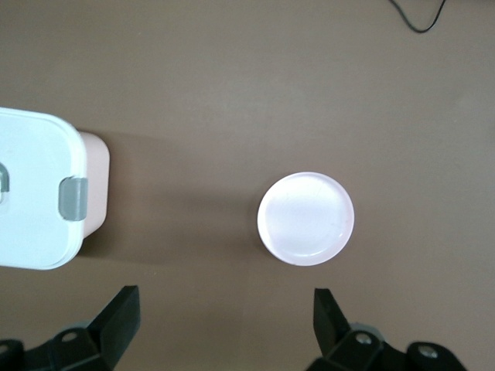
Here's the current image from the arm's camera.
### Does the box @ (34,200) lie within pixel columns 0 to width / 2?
Yes

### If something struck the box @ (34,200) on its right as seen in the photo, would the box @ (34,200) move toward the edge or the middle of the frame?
The edge

